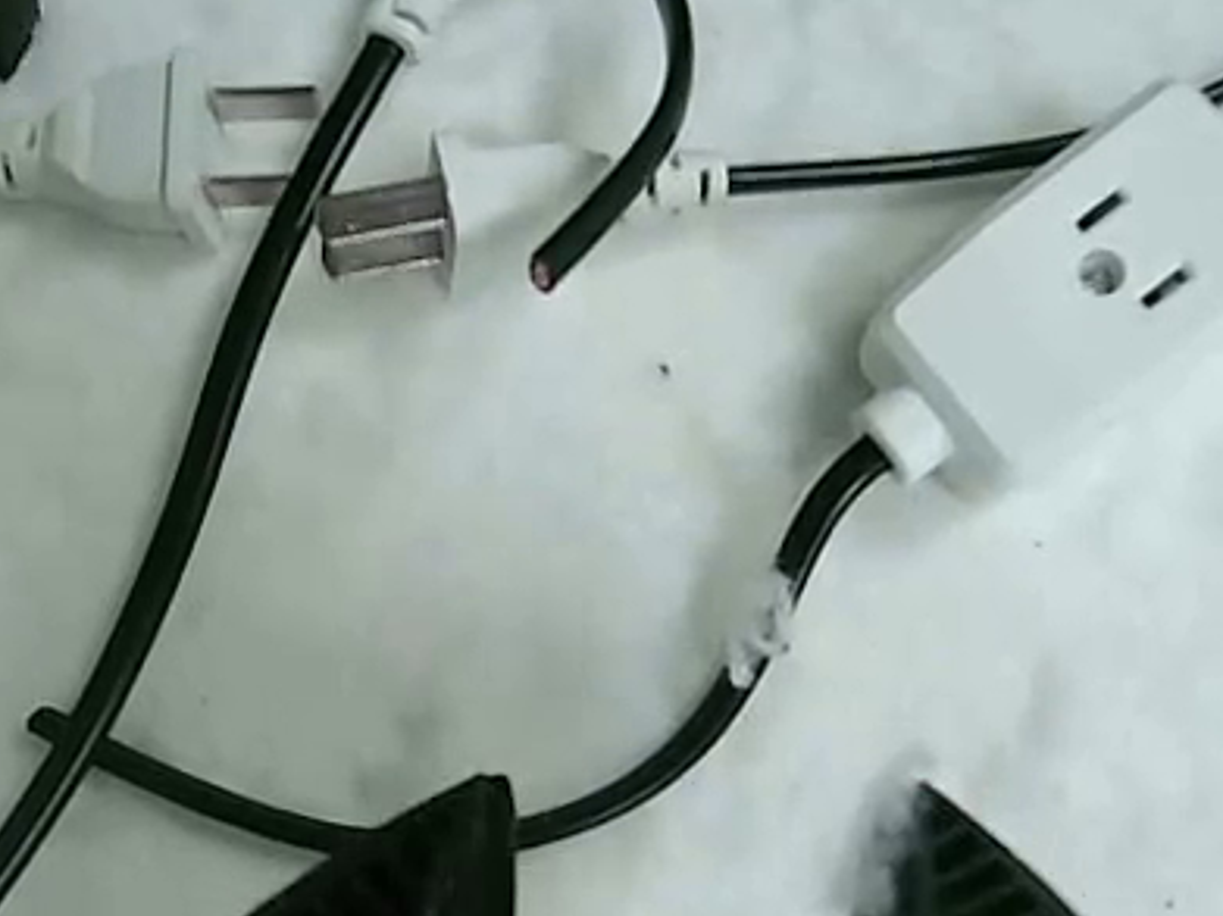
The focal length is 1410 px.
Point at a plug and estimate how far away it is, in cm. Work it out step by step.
Location: (1127, 257)
Opposite edges: (1002, 204), (1139, 394)
Size in the image = sqrt((1139 - 1002)^2 + (394 - 204)^2) = 234 px
True size ≈ 2.9 cm
Depth = focal length * true size / size in the image = 1410 * 2.9 / 234 = 17.5 cm
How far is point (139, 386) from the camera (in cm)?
18.9
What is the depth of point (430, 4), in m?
0.188
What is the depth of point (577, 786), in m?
0.178
